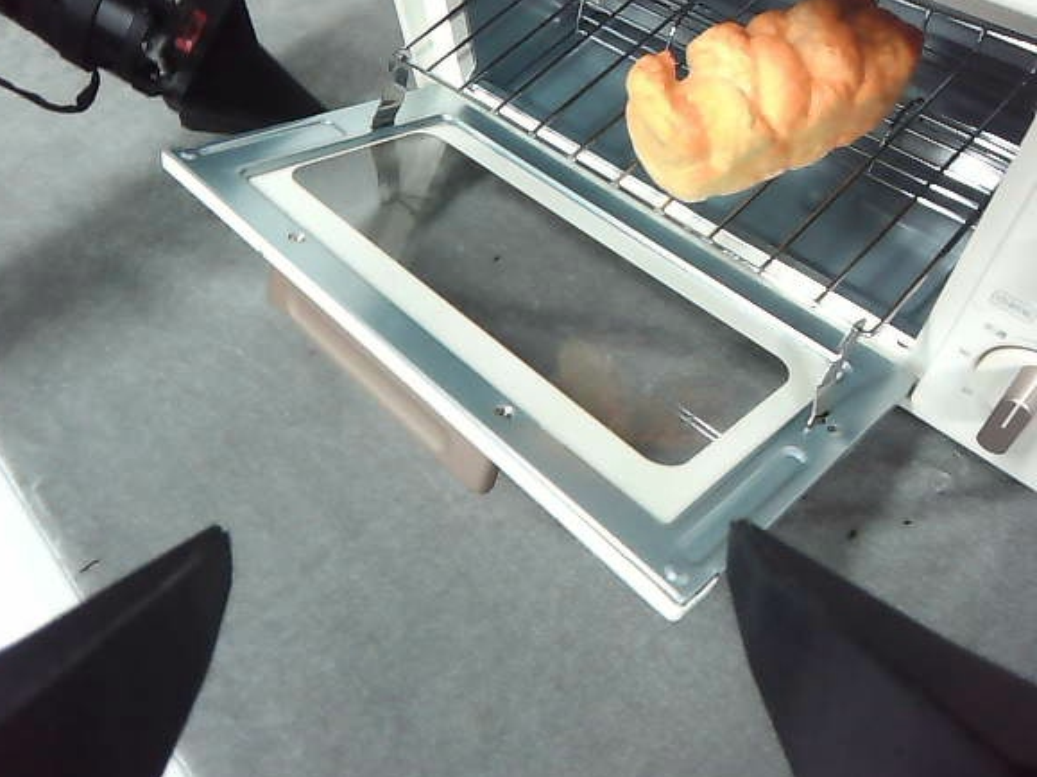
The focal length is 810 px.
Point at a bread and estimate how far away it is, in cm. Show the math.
Location: (778, 92)
Edges: (632, 145), (917, 34)
Size in pixels = √((917 − 632)² + (145 − 34)²) = 306 px
Actual size ≈ 11.3 cm
Distance = focal length × actual size / size in pixels = 810 × 11.3 / 306 = 29.9 cm
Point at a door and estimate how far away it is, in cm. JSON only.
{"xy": [482, 341], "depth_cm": 28.9}
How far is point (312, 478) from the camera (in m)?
0.377
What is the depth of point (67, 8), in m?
0.371
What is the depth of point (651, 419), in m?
0.370
